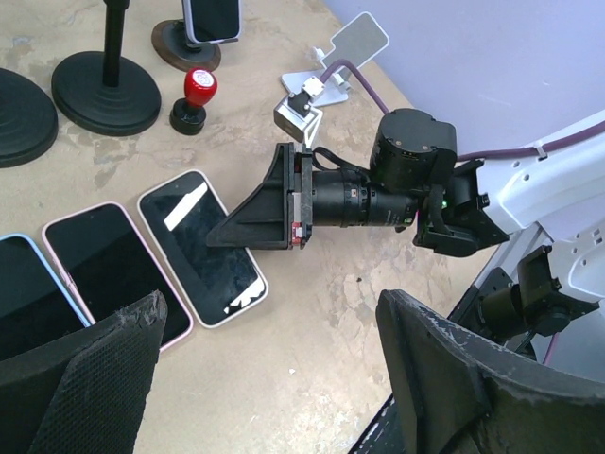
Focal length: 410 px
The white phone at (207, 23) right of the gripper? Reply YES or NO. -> NO.
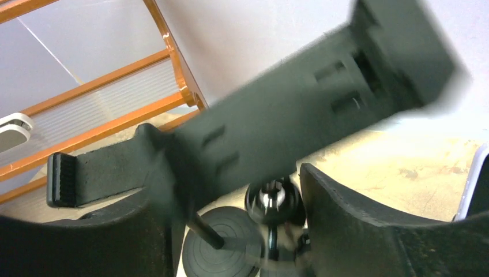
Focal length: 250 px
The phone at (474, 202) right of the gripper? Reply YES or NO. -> YES.
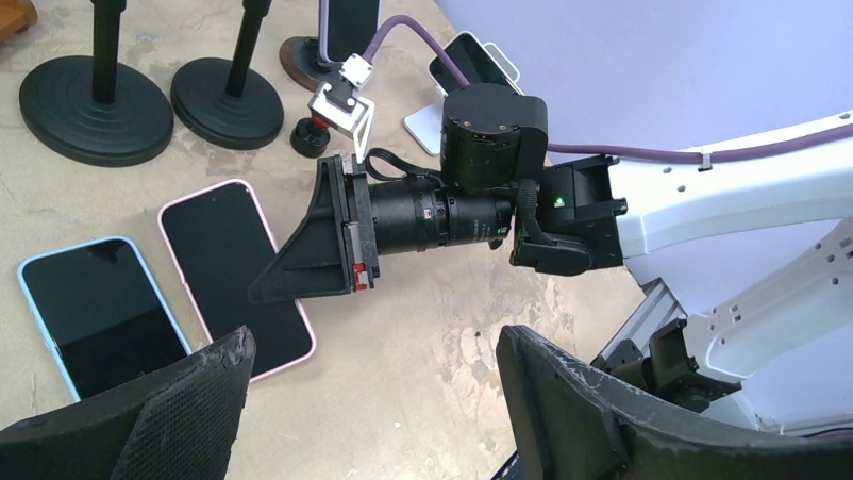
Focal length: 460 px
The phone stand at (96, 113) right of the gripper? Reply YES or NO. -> NO.
